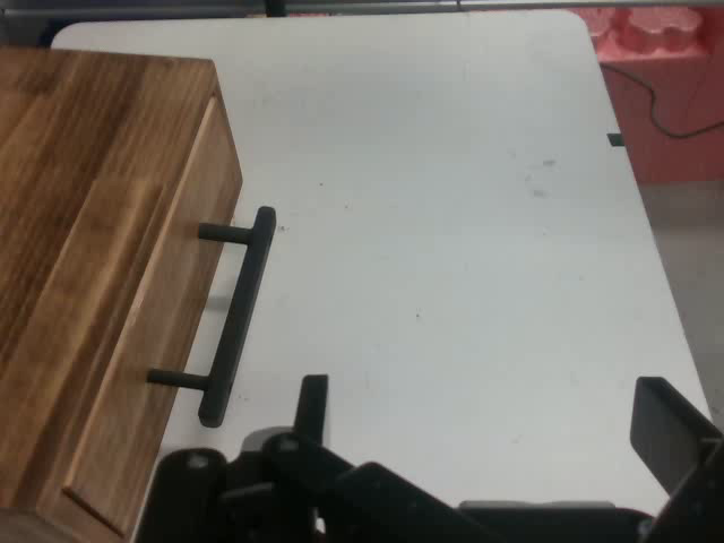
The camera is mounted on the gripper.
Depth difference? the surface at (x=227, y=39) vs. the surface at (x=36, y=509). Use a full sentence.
Depth-wise, the surface at (x=227, y=39) exceeds the surface at (x=36, y=509) by 0.429 m.
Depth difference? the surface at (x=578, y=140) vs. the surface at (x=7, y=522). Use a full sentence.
Depth-wise, the surface at (x=578, y=140) exceeds the surface at (x=7, y=522) by 0.314 m.
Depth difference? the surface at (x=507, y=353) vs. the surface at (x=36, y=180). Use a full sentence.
Depth-wise, the surface at (x=507, y=353) exceeds the surface at (x=36, y=180) by 0.075 m.
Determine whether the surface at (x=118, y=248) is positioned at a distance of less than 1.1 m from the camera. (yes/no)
Yes.
